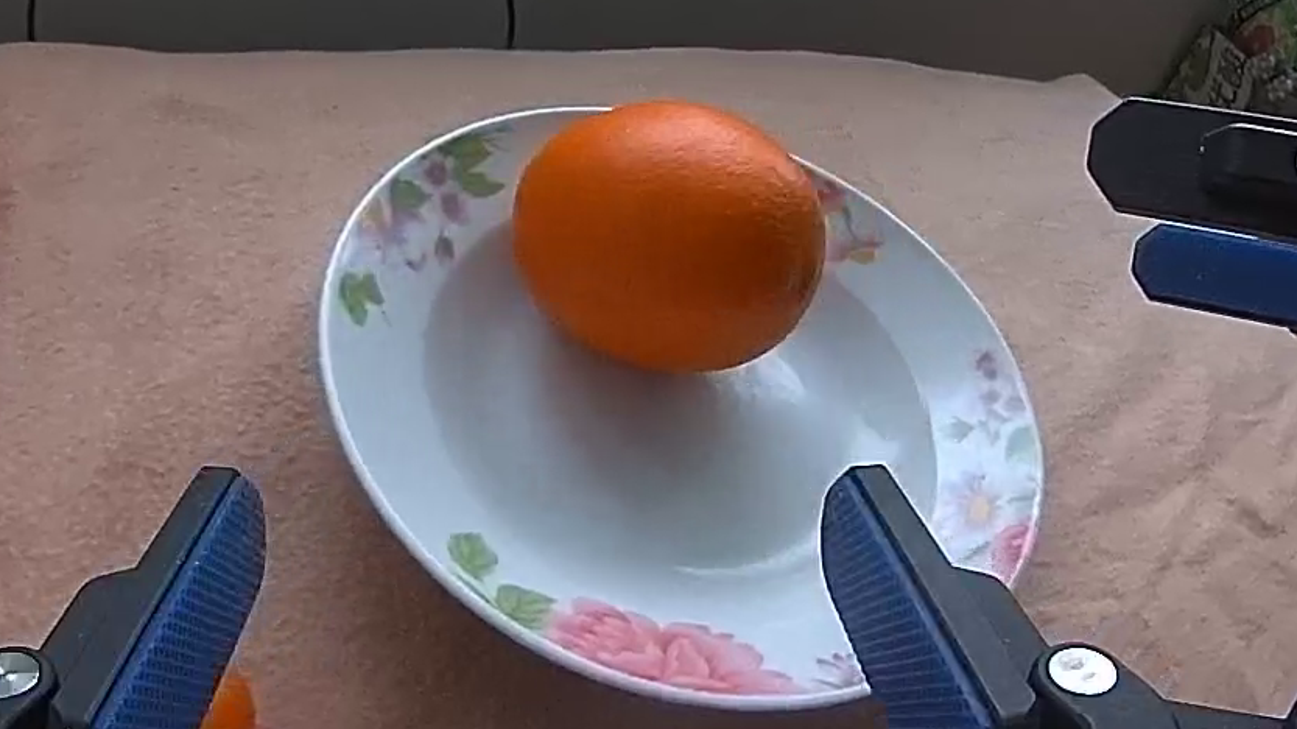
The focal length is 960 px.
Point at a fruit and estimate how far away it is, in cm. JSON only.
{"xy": [670, 237], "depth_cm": 19.8}
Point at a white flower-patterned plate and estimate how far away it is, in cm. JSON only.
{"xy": [636, 525], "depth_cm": 20.5}
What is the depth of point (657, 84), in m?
0.363
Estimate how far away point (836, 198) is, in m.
0.280
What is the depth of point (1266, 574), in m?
0.233
